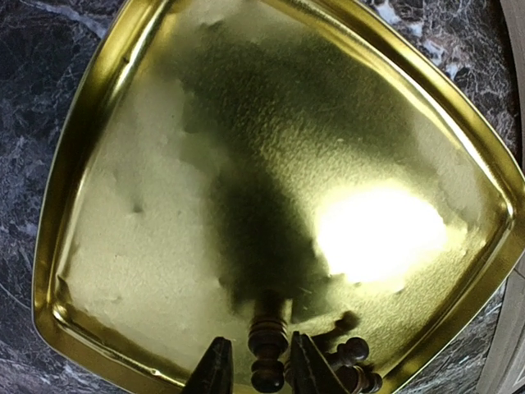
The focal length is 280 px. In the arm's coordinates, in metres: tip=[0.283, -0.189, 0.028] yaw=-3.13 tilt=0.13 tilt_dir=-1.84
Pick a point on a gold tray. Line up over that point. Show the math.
Gold tray: at (252, 147)
Where the gripper would land: (262, 347)
Gap right in the image ≈ -0.002 m
Gap up in the image ≈ 0.069 m
Image right, in the arm's axes = (cos(yaw), sin(yaw)) = (cos(-3.13), sin(-3.13)) = (-1.000, -0.012)
Image up, in the arm's axes = (-sin(yaw), cos(yaw)) = (0.012, -1.000)
Move = gap right * image right + gap up * image up = -0.002 * (-1.000, -0.012) + 0.069 * (0.012, -1.000) = (0.003, -0.069) m
Target = tip + move = (0.283, -0.189) + (0.003, -0.069) = (0.286, -0.258) m
Distance to move = sqrt(0.003^2 + (-0.069)^2) = 0.069 m
Lined up already (within 0.02 m)? 0.069 >= 0.02, so no
